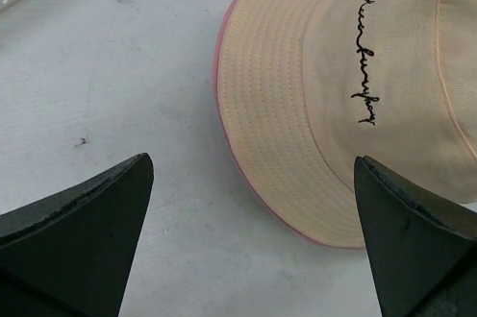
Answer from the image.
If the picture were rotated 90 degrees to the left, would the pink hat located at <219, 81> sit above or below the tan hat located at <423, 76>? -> Below.
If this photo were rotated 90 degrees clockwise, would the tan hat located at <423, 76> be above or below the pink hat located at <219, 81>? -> Below.
